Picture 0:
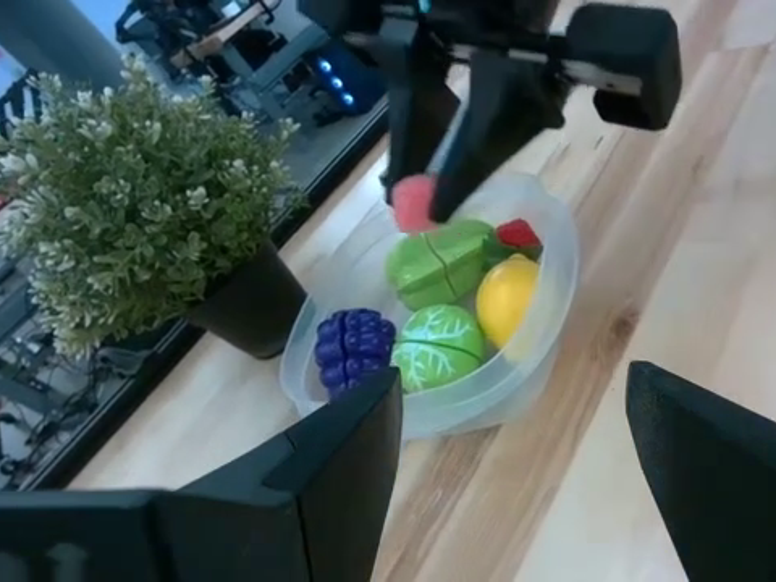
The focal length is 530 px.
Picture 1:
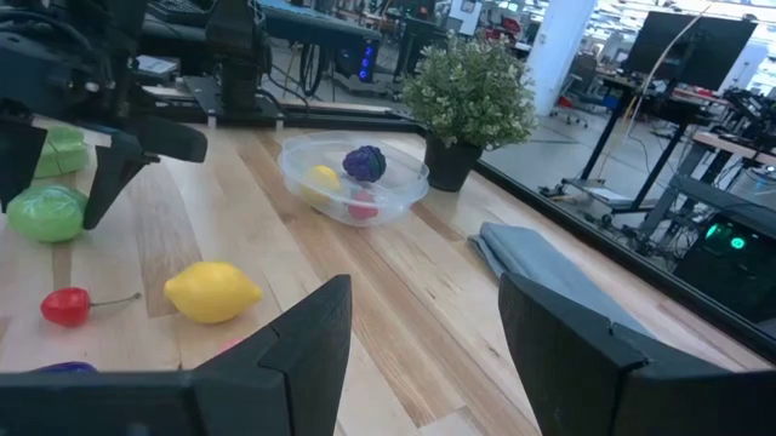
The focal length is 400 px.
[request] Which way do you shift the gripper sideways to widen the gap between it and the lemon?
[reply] right
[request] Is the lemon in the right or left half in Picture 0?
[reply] right
